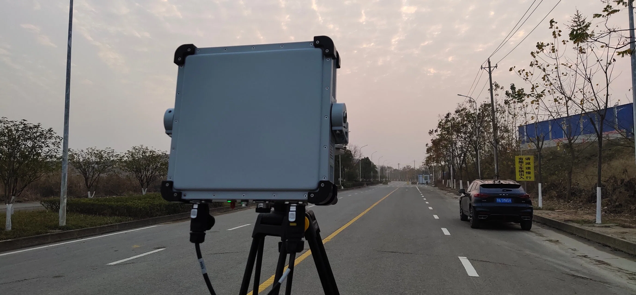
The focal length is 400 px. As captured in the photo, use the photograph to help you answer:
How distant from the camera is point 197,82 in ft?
8.51

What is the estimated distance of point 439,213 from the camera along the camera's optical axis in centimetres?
1784

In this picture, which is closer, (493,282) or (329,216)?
(493,282)

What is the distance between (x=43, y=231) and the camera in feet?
38.3

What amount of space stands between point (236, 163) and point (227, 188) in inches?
6.4

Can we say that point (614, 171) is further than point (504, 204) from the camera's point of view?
Yes

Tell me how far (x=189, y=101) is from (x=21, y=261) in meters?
8.07

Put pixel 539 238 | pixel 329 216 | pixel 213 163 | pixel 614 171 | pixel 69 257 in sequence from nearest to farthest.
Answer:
1. pixel 213 163
2. pixel 69 257
3. pixel 539 238
4. pixel 329 216
5. pixel 614 171

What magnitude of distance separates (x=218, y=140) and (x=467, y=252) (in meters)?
7.14

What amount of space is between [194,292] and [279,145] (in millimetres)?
3729

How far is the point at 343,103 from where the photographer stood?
2.52 metres

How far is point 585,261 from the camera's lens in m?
7.63

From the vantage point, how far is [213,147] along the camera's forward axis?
8.17 ft

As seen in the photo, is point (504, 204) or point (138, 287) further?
point (504, 204)

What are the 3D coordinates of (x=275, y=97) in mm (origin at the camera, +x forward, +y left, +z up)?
(2527, 270, 311)

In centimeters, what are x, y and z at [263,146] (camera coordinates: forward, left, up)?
(244, 33, 1)

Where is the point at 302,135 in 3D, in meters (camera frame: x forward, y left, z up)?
(2.41, 0.10, 0.07)

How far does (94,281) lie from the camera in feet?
20.0

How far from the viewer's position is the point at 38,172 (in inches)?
547

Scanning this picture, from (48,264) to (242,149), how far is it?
730 cm

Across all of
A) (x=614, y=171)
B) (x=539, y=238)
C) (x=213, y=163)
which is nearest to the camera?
(x=213, y=163)

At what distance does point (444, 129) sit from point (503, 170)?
7570 millimetres

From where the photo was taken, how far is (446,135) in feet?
141
